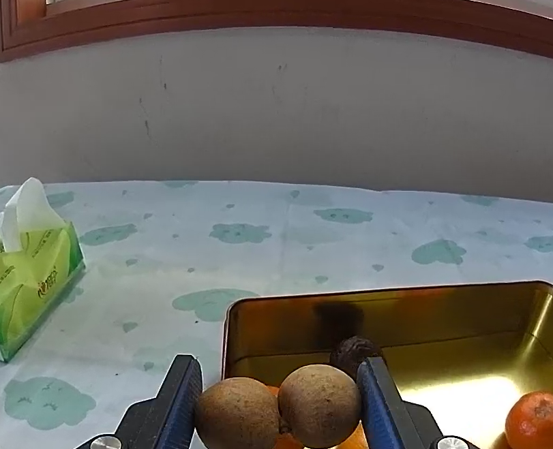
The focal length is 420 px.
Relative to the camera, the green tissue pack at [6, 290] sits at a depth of 26.1 cm.
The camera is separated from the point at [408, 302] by 26.5 cm.
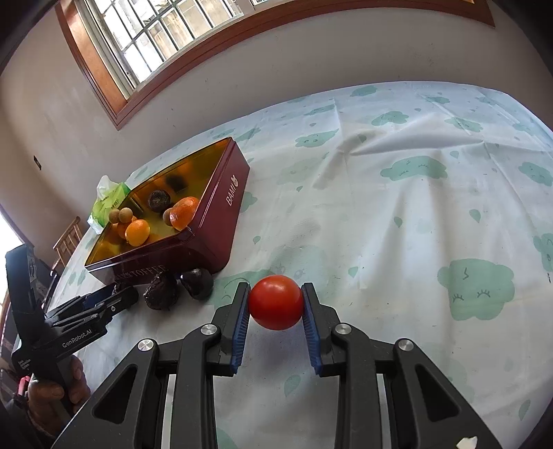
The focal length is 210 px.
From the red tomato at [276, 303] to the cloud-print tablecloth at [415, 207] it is 12.1 cm.
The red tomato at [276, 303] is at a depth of 10.1 cm.
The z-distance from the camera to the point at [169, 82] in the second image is 53.7 cm.
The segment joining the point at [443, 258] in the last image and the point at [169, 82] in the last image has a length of 85.3 cm.
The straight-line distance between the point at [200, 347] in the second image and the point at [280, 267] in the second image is 9.4 cm.
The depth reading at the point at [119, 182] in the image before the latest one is 58.3 cm.
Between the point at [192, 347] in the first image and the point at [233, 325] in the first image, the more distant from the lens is the point at [192, 347] in the first image.
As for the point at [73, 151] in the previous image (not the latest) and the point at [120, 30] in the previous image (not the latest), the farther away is the point at [73, 151] in the previous image (not the latest).
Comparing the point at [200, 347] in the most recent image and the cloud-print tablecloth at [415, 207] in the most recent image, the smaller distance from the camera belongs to the point at [200, 347] in the most recent image.
